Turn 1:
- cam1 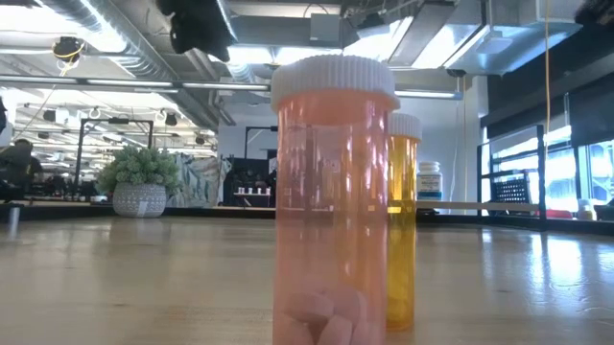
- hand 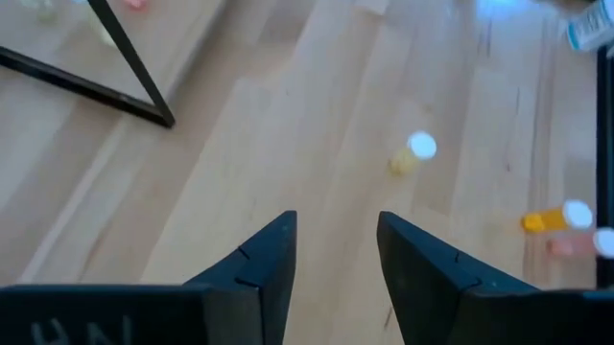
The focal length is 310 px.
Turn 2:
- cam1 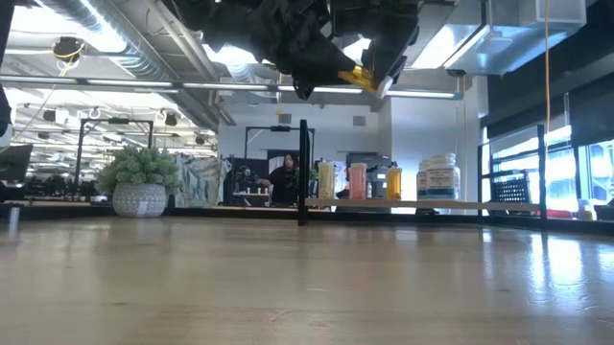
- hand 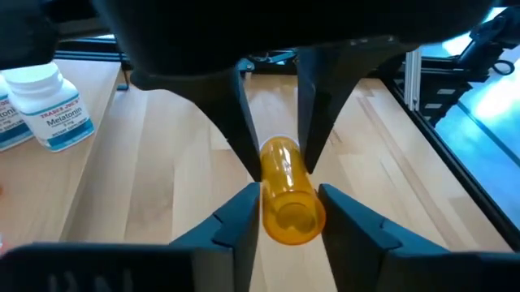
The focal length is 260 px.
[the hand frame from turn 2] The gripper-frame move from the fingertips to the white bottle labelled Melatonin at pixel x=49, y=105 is 0.213 m left, 0.009 m up and 0.150 m forward.
